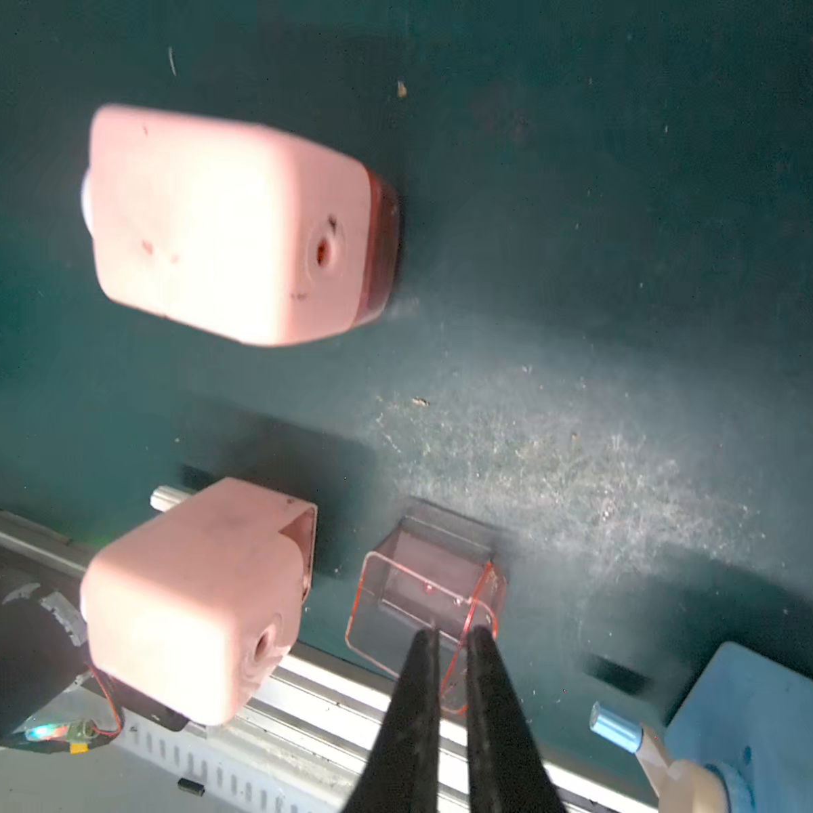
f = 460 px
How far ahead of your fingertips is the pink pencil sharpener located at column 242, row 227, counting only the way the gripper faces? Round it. 6cm
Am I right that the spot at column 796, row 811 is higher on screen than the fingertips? No
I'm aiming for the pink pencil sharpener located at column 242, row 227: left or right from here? Left
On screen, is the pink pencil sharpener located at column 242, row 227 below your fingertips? No
